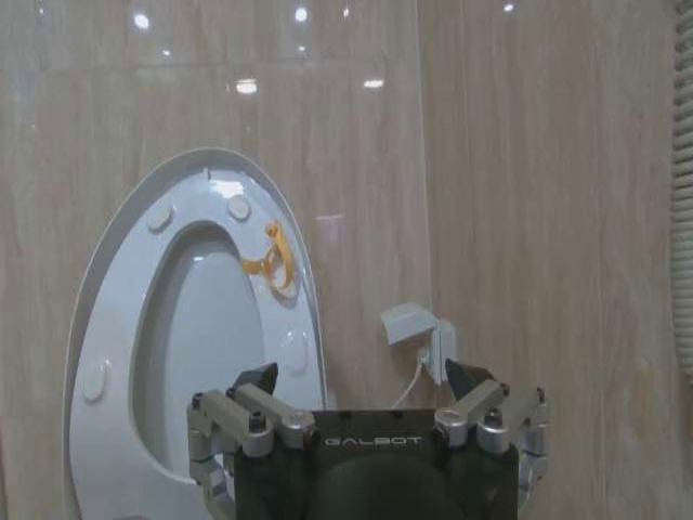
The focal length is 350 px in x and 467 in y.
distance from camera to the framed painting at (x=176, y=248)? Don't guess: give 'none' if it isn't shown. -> none
Tell me the distance from the camera to the small white wall box at (x=417, y=329). Don't guess: give 'none' if it isn't shown. -> around 30.1 inches
